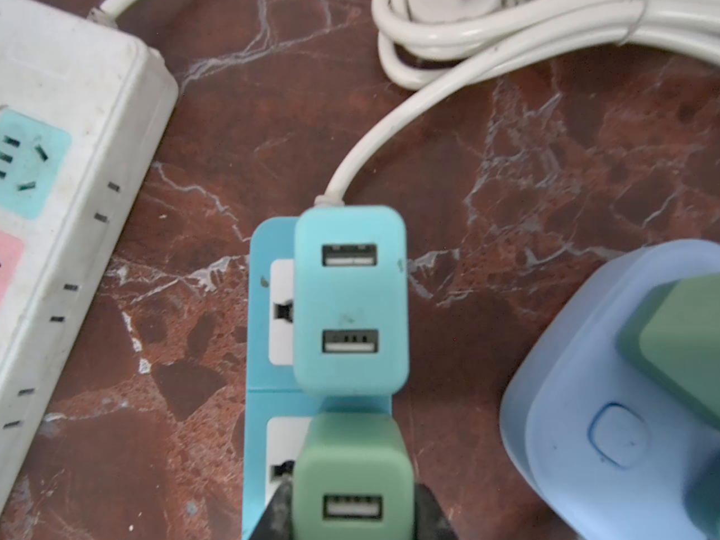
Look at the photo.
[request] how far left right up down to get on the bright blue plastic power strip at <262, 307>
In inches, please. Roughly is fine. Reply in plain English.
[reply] In the plane perpendicular to the gripper's axis, the tool must move to align with the bright blue plastic power strip at <262, 307> by 1 inch left and 1 inch up.
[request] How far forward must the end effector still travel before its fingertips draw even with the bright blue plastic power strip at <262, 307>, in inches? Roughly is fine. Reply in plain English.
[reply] Projected onto the approach axis, the distance from the fingertips to the bright blue plastic power strip at <262, 307> comes to 2 inches.
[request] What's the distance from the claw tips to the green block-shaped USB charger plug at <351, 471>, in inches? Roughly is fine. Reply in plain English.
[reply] The gap between the jaw tips and the green block-shaped USB charger plug at <351, 471> is about 1 inch.
